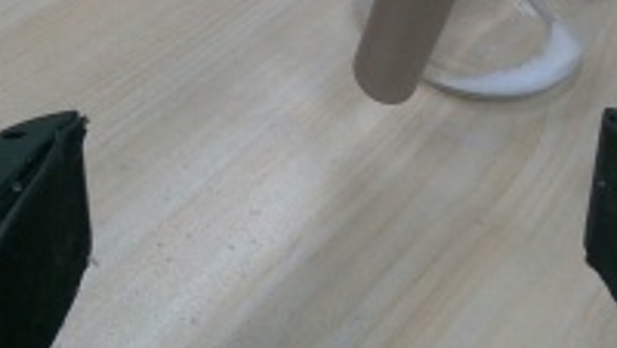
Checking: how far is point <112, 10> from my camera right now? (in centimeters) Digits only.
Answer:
20.2
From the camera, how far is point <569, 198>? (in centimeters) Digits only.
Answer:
19.3
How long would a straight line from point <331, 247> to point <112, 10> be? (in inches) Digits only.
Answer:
4.0
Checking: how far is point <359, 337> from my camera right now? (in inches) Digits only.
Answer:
6.3
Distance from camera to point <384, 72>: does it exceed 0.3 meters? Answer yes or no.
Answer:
no
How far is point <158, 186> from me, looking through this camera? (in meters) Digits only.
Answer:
0.172
